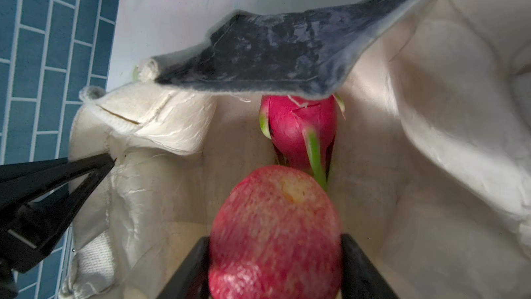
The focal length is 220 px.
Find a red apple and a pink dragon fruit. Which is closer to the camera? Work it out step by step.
Red apple: pixel (276, 228), depth ~ 7.8 cm
Pink dragon fruit: pixel (298, 122), depth ~ 22.4 cm
Compare the depths: 7.8 < 22.4
Answer: red apple
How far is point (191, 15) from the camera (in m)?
0.406
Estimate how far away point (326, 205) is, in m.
0.089
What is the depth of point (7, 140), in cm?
42.6
